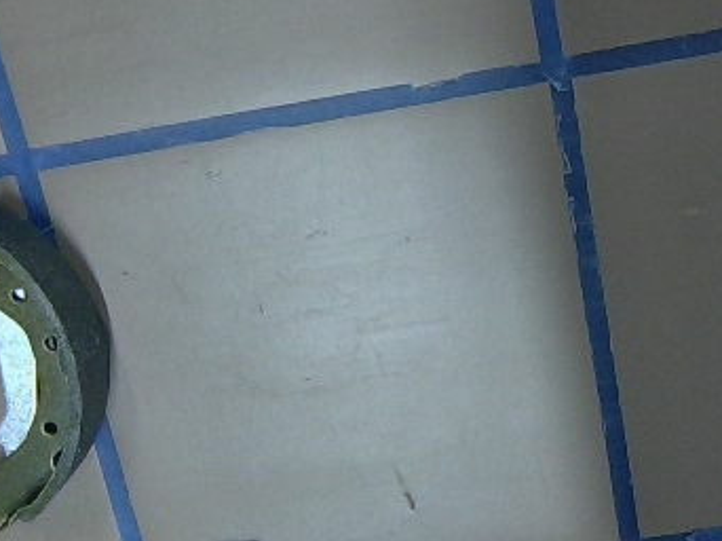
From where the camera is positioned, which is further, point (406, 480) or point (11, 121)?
point (406, 480)

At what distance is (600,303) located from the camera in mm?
441

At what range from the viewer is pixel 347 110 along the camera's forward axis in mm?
427

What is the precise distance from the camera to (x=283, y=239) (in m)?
0.449

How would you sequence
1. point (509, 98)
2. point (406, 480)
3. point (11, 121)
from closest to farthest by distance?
point (509, 98)
point (11, 121)
point (406, 480)

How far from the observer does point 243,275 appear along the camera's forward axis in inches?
17.99

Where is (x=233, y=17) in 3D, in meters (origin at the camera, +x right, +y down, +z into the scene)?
(-0.054, -0.108, 0.421)

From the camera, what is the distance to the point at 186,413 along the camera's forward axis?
482 millimetres

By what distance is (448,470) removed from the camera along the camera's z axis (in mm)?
476

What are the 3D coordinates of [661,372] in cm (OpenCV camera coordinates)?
(14.0, 4.8, 44.8)

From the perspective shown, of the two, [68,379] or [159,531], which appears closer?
[68,379]

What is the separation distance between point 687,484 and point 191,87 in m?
0.296

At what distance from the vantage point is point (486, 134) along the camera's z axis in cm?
42.3

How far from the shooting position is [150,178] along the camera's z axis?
447 millimetres

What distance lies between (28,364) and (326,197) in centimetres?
15.6

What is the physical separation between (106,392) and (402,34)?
8.48 inches

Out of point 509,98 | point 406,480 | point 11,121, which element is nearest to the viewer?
point 509,98

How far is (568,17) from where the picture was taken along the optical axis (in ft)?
1.323

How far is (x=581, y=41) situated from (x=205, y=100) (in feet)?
0.540

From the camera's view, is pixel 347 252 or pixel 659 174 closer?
pixel 659 174

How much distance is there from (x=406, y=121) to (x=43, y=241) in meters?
0.170

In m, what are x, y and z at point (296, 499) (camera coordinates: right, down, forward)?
(-0.030, 0.111, 0.490)

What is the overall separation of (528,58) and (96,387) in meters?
0.246
